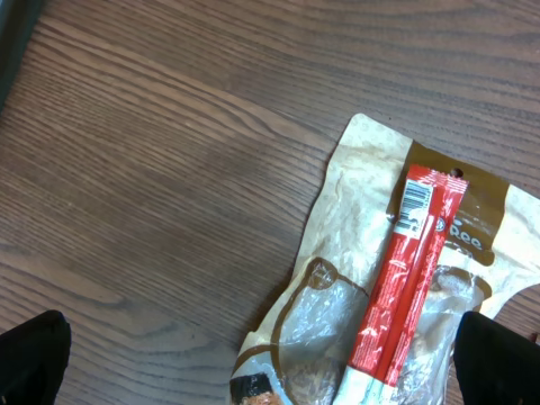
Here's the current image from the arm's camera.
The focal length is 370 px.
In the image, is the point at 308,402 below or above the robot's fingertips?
In the image, the point at 308,402 is below the robot's fingertips.
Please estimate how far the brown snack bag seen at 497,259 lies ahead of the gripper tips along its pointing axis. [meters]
The brown snack bag seen at 497,259 is 0.116m ahead.
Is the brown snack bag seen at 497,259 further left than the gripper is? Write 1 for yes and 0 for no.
0
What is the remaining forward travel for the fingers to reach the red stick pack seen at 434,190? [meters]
The red stick pack seen at 434,190: 0.125m.
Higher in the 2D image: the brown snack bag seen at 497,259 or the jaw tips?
The brown snack bag seen at 497,259 is higher in the 2D image.
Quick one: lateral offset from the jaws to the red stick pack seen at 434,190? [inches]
Probably 4.1in to the right.
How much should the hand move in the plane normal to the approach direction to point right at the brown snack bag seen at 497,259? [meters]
It's 0.149m to the right and 0.057m down.
